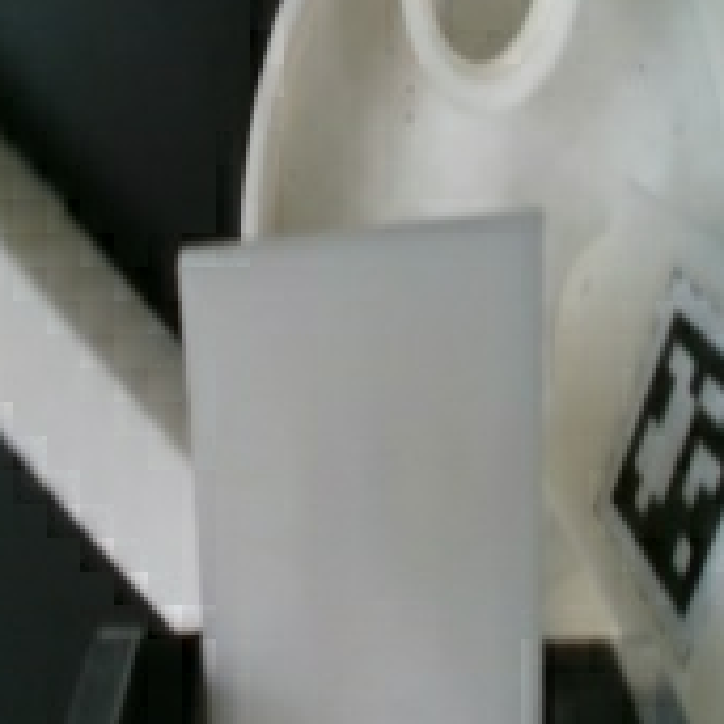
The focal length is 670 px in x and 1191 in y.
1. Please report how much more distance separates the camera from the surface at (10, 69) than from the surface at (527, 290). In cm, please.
8.8 centimetres
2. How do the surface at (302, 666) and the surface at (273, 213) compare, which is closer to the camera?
the surface at (302, 666)
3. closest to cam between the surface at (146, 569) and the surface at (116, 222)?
the surface at (146, 569)
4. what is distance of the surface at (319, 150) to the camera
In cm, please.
15.4 centimetres
